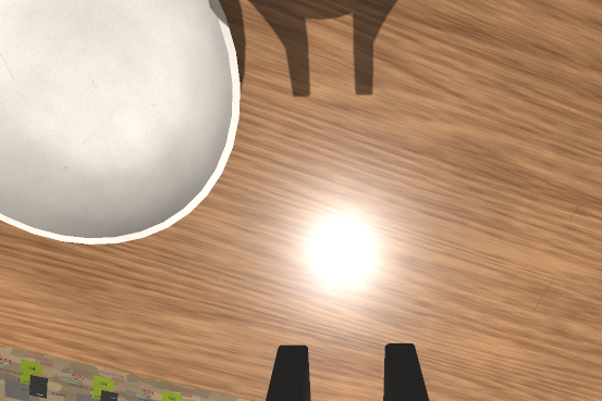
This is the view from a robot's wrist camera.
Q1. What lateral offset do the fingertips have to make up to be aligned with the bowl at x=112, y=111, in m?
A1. 0.107 m to the left

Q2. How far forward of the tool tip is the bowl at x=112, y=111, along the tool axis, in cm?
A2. approx. 12.3 cm

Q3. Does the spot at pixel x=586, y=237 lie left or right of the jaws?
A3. right

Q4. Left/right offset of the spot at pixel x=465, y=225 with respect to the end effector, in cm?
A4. 6.5 cm to the right

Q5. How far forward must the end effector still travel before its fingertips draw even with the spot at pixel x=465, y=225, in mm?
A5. approx. 132 mm

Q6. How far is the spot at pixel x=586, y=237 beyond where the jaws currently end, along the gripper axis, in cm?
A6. approx. 13.3 cm

